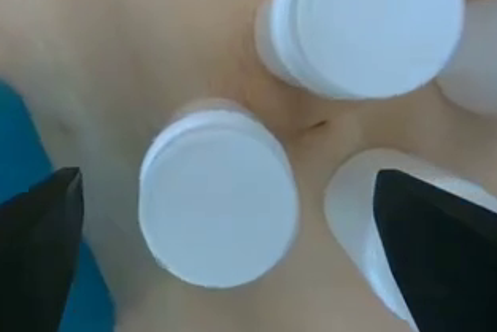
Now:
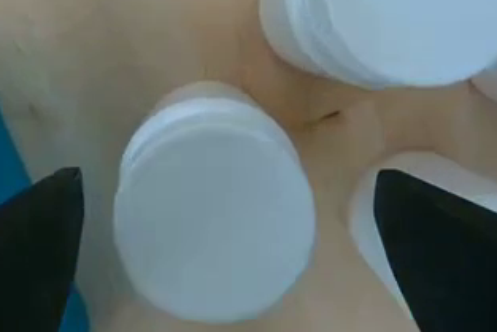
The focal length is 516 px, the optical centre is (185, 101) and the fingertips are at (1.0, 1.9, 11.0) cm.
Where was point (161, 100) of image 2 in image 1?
[173, 114]
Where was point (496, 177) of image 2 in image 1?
[462, 174]
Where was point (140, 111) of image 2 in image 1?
[156, 124]
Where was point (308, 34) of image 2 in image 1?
[291, 58]
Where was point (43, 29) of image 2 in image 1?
[70, 54]
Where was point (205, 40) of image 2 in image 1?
[208, 61]
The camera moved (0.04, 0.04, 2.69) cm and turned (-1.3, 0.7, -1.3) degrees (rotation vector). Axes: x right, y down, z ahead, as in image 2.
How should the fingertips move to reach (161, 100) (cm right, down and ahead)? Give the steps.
Match in image 1: (173, 114)
Lens distortion: small
With the camera's turn undone = (173, 114) rotated by (1.3, -0.7, 1.3) degrees = (167, 102)
Parallax in x = 167 − 161 = 6 px, too small to triangulate
Depth ≈ 16.1 cm
Right of the camera = (x − centre x) × depth ÷ focal length = (161 − 185) × 16.1 ÷ 516 = -0.7 cm
Down from the camera = (y − centre y) × depth ÷ focal length = (100 − 101) × 16.1 ÷ 516 = 0.0 cm
From the fingertips = (right, down, depth) − fingertips = (-0.7, 0.0, 16.1) − (1.0, 1.9, 11.0) = (-1.7, -1.9, 5.1) cm
Between the fingers? no
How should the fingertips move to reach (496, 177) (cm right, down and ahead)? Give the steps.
Match in image 1: (462, 174)
Lens distortion: small
With the camera's turn undone = (462, 174) rotated by (1.3, -0.7, 1.3) degrees = (452, 168)
Parallax in x = 452 − 496 = -44 px
Pixels from centre = 452 − 185 = 267 px
Depth = (focal length × move right − pixels from centre × move ahead) ÷ parallax = (516 × 0.04 − 267 × 2.69) ÷ (-44) = (20.64 − 718.23) ÷ (-44) = -697.59 ÷ (-44) = 15.9 cm
Right of the camera = (x − centre x) × depth ÷ focal length = (496 − 185) × 15.9 ÷ 516 = 9.6 cm
Down from the camera = (y − centre y) × depth ÷ focal length = (177 − 101) × 15.9 ÷ 516 = 2.3 cm
From the fingertips = (right, down, depth) − fingertips = (9.6, 2.3, 15.9) − (1.0, 1.9, 11.0) = (8.6, 0.4, 4.9) cm
Between the fingers? no
